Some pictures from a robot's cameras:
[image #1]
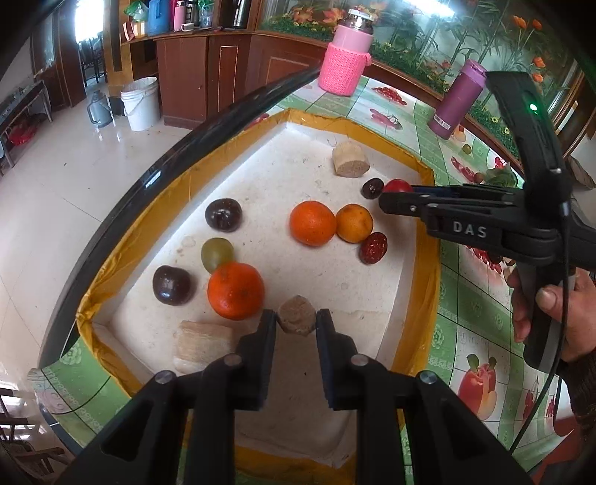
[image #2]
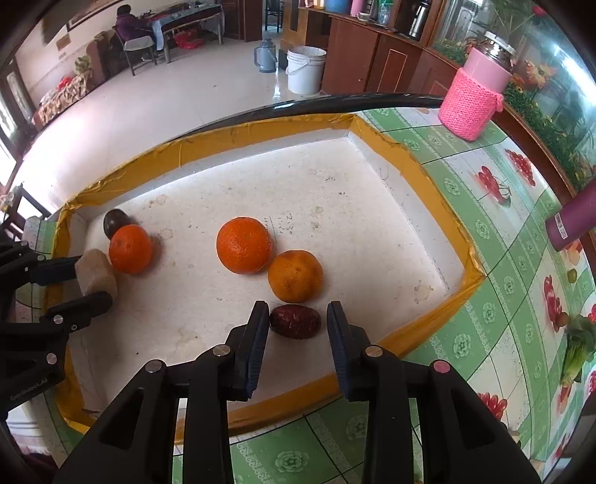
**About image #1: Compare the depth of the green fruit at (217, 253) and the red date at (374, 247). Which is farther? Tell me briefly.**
The red date, by depth.

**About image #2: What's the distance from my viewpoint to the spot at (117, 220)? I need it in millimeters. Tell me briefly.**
Looks like 137 mm.

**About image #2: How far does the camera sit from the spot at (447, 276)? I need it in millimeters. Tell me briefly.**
149 mm from the camera.

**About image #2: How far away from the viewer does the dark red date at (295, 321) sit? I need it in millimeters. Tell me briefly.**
Around 122 mm.

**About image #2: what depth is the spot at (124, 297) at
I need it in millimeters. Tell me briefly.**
Depth: 133 mm.

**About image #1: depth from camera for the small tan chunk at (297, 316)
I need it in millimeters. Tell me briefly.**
116 mm, roughly.

